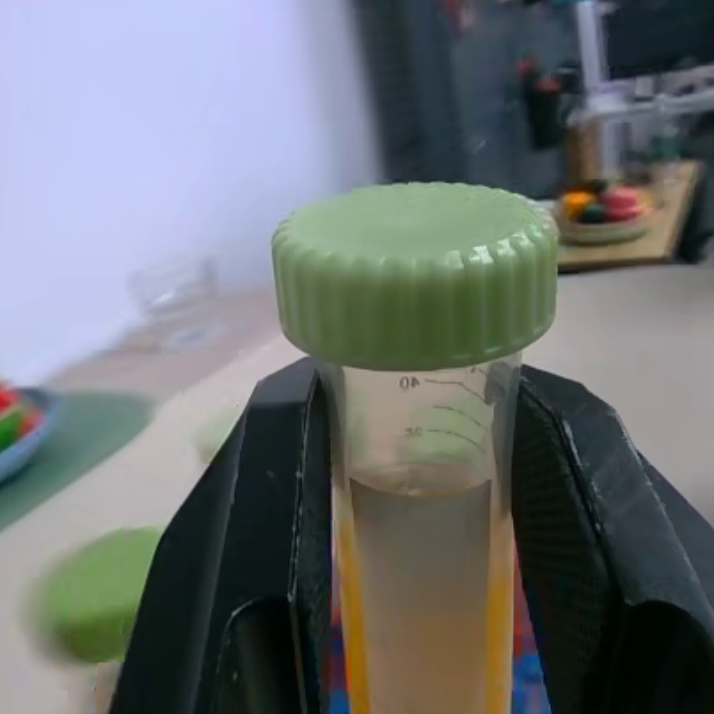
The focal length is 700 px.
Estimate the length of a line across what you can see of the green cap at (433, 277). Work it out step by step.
Physical span ≈ 3.1 cm
Endpoints: (276, 277), (555, 277)
Span in the image = 555 - 276 = 279 px
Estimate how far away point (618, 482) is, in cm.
6.9
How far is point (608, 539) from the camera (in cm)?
6.2
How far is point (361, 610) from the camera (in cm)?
10.0
